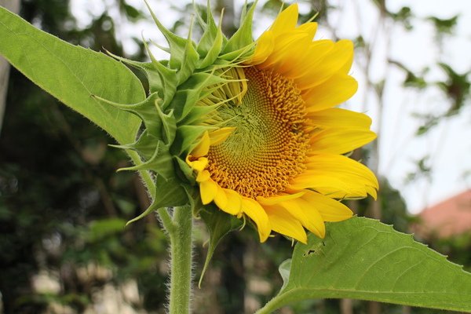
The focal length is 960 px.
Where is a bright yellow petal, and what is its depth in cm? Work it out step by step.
Pixel: (337, 177)
Opposite edges: (293, 178), (377, 183)
Size in the image = sqrt((377 - 293)^2 + (183 - 178)^2) = 84 px
Actual size: about 6.1 cm
Depth = focal length * actual size / size in the image = 960 * 6.1 / 84 = 69.7 cm
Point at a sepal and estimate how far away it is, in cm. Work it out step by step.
Pixel: (166, 196)
Opposite edges: (126, 224), (181, 185)
Size in the image = sqrt((181 - 126)^2 + (224 - 185)^2) = 67 px
Actual size: about 4.3 cm
Depth = focal length * actual size / size in the image = 960 * 4.3 / 67 = 61.6 cm
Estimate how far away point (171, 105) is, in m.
0.633
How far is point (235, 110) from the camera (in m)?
0.698
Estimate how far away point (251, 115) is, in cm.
71.3
